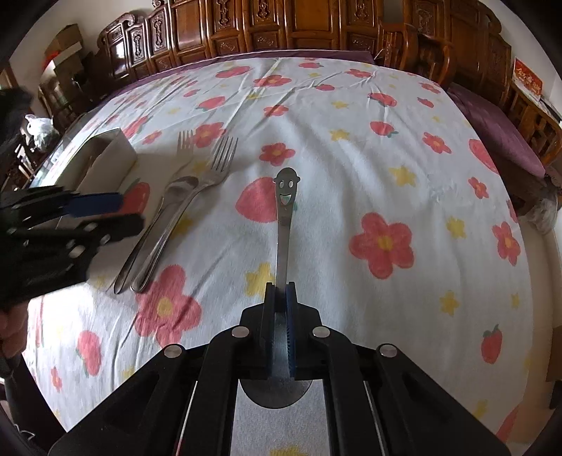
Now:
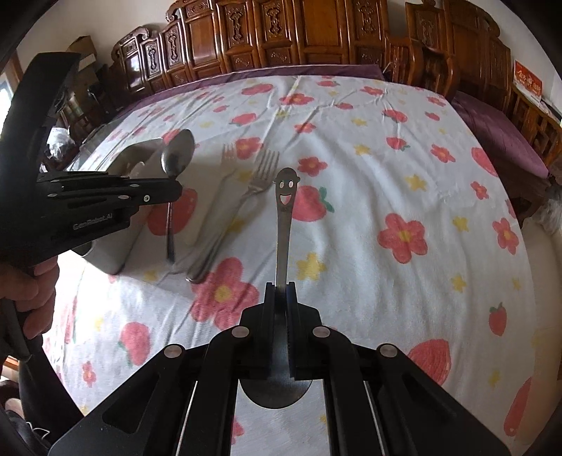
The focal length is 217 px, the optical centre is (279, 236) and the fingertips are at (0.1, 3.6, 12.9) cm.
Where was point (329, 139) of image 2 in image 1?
[302, 123]
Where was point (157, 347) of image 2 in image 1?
[106, 358]
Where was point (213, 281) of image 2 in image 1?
[156, 292]
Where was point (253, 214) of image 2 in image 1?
[202, 212]
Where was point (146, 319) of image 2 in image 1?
[97, 328]
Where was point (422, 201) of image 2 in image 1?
[409, 199]
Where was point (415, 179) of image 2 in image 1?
[402, 171]
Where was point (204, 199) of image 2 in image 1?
[155, 194]
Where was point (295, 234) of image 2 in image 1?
[247, 238]
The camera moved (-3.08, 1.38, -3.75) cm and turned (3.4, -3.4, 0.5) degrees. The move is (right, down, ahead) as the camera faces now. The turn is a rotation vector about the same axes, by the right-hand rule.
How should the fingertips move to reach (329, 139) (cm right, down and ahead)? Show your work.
In image 1: (302, 123)
Lens distortion: too large to triangulate
Estimated depth: about 28.2 cm
Right of the camera: about 7.2 cm
Down from the camera: about -13.9 cm
From the fingertips = (right, down, depth) - fingertips = (7.2, -13.9, 28.2) - (0.1, 3.6, 12.9) = (7.1, -17.5, 15.3) cm
Between the fingers? no
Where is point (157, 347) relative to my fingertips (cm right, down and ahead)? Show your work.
In image 1: (106, 358)
Lens distortion: too large to triangulate
Estimated depth: about 16.6 cm
Right of the camera: about -11.9 cm
Down from the camera: about 10.8 cm
From the fingertips = (right, down, depth) - fingertips = (-11.9, 10.8, 16.6) - (0.1, 3.6, 12.9) = (-12.0, 7.2, 3.7) cm
Between the fingers? no
